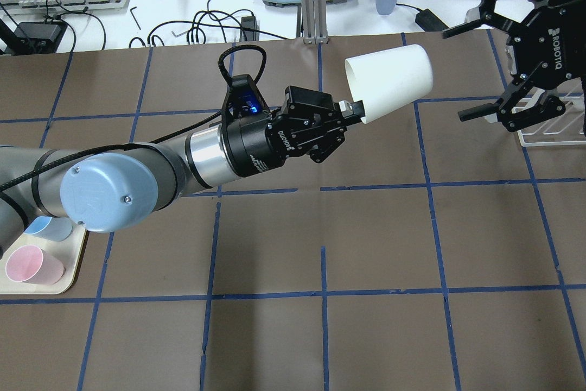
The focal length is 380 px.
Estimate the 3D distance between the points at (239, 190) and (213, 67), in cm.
39.7
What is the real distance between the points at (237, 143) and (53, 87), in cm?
91.1
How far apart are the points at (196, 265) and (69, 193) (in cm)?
49.1
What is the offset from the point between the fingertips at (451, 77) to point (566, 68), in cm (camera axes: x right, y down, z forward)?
10.4, 0.2, -3.6
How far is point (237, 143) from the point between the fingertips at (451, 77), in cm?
25.7
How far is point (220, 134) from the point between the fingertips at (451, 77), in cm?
27.8
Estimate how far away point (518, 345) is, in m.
0.725
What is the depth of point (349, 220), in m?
0.846
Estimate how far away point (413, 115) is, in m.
0.952
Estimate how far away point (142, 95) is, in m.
1.033
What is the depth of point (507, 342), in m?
0.728
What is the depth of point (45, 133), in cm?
99.2
